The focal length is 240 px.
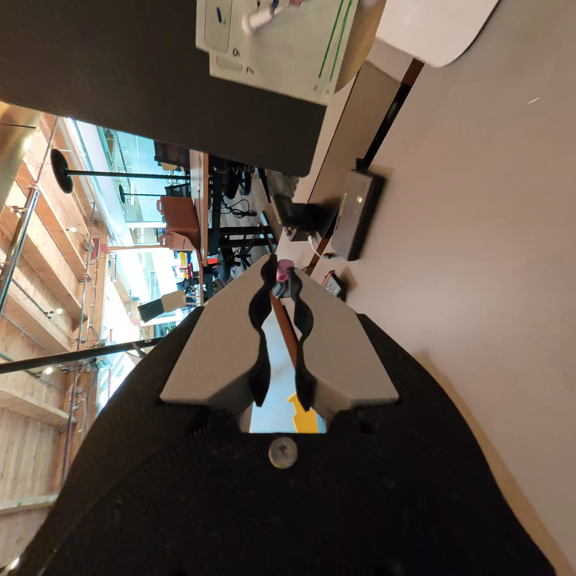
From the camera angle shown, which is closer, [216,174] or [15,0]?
[15,0]

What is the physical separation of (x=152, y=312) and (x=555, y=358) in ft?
9.32

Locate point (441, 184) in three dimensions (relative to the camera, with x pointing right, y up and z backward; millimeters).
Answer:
(169, 115, -267)

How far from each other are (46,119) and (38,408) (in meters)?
5.60

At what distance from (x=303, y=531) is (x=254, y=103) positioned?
264 mm

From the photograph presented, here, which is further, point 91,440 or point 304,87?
point 304,87

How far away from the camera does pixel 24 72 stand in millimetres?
200

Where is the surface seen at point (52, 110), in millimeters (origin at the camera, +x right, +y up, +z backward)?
(-213, 161, -219)

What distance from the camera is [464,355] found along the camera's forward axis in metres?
0.27

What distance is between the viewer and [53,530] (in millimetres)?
43

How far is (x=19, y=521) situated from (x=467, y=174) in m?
6.17

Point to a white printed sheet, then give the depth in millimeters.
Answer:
[280,46], 182 millimeters

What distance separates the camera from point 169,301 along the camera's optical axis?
102.26 inches

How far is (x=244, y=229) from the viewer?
2495 mm

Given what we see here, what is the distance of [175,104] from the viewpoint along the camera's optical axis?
21.3 centimetres

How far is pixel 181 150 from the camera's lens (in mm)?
2124

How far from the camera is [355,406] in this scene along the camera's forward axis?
0.06m

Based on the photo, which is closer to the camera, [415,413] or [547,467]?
[415,413]
